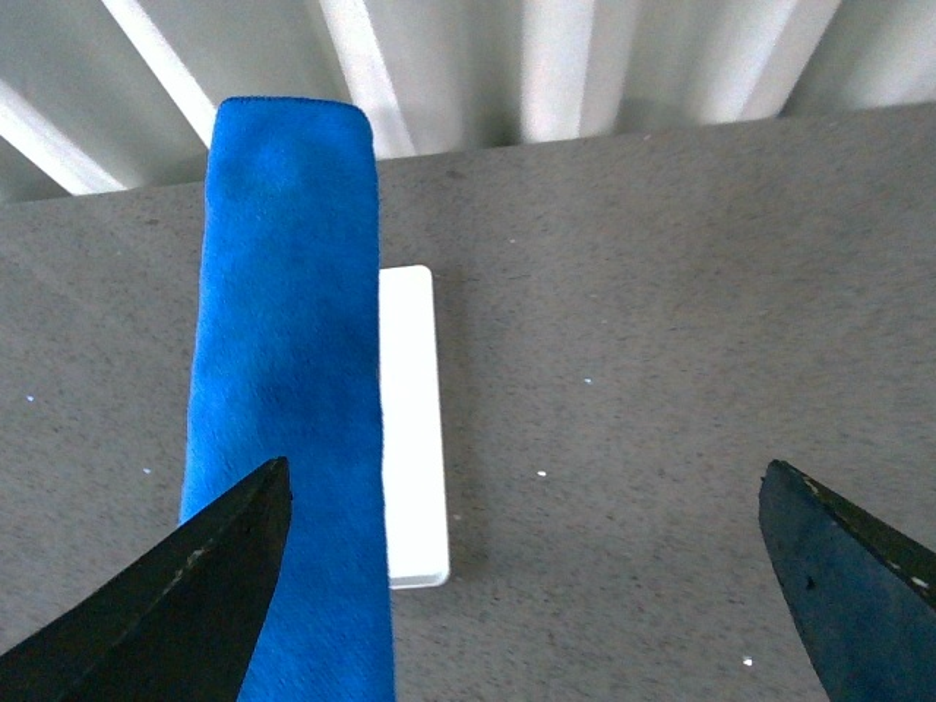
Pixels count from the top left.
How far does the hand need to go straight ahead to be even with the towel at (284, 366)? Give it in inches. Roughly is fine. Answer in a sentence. Along the gripper's pointing direction, the towel at (284, 366) lies ahead of the fingertips by 7 in.
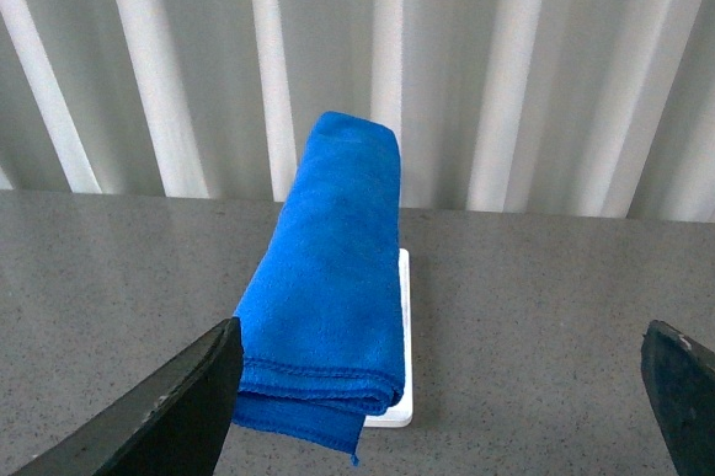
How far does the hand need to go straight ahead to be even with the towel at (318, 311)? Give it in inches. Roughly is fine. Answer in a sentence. Along the gripper's pointing direction, the towel at (318, 311) lies ahead of the fingertips by 6 in.
